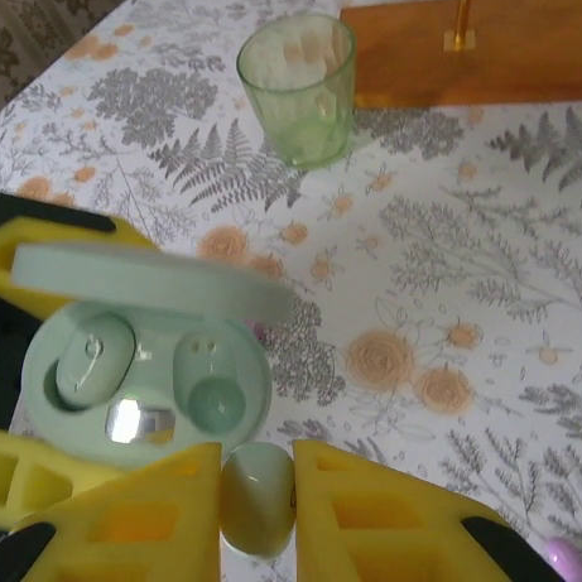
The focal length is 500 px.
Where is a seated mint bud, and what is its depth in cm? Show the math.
Position in the image: (89, 361)
Endpoints: (72, 405), (118, 317)
Apparent size = √((118 − 72)² + (405 − 317)²) = 99 px
Actual size ≈ 2.3 cm
Distance = focal length × actual size / apparent size = 500 × 2.3 / 99 = 11.6 cm
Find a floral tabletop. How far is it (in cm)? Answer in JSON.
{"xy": [499, 292], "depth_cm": 31.7}
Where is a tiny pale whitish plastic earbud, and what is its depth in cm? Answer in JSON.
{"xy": [259, 506], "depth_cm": 8.5}
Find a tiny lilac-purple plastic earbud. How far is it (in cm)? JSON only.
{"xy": [564, 559], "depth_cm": 23.2}
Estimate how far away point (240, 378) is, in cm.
12.1
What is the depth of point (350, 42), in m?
0.334
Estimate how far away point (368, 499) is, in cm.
7.1
